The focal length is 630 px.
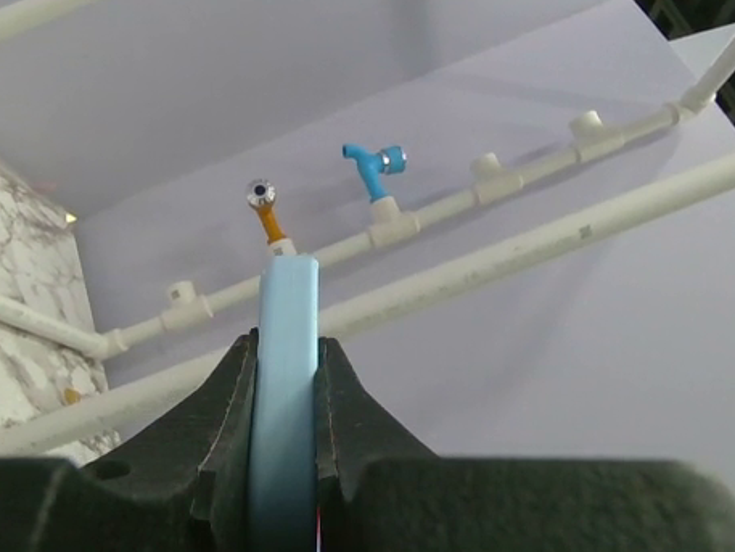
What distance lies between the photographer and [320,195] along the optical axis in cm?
93.0

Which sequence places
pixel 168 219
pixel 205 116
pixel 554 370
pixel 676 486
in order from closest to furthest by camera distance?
pixel 676 486 < pixel 554 370 < pixel 205 116 < pixel 168 219

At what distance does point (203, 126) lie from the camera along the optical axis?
34.88 inches

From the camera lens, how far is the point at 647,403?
2.597 ft

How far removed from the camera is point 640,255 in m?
0.85

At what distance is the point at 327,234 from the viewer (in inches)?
35.70

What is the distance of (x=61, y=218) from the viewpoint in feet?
2.98

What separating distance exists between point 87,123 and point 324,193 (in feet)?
1.11

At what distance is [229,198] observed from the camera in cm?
95.2

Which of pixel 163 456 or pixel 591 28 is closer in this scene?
pixel 163 456

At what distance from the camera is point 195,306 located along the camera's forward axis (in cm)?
81.9

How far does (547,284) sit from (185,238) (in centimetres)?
52.4

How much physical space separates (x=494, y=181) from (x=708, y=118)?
31.0 cm

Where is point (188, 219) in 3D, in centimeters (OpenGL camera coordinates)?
(-27.5, 8.6, -95.1)

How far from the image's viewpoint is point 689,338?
0.81 m

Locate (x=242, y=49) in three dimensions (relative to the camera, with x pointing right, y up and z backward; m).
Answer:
(-0.158, 0.285, -0.778)

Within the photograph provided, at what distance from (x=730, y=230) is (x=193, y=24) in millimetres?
719

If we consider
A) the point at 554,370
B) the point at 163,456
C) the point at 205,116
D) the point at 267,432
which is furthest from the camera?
the point at 205,116

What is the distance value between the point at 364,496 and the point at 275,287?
104 mm

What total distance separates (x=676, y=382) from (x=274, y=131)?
0.65 metres

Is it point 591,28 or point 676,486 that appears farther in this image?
point 591,28

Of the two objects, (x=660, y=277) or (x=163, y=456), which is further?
(x=660, y=277)

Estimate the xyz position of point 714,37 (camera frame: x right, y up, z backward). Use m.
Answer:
(0.511, 0.352, -0.960)
